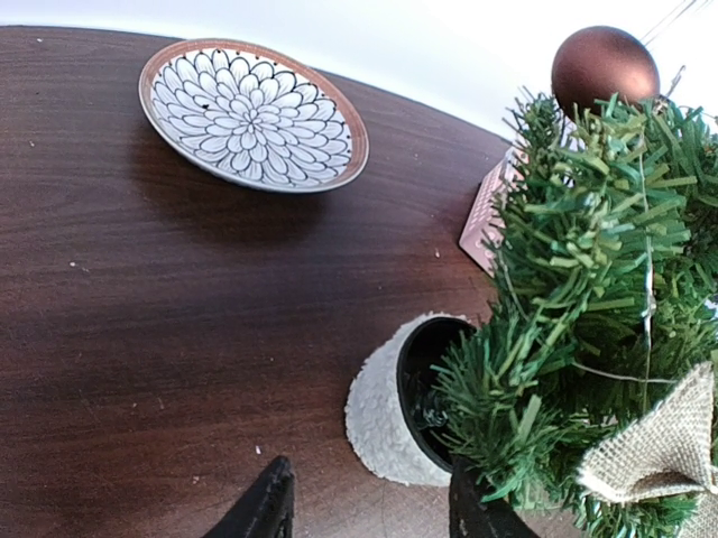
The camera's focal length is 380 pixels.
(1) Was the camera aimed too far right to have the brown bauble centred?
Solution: No.
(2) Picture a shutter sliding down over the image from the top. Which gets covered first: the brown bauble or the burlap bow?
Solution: The brown bauble.
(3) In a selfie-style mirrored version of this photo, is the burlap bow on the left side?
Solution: Yes.
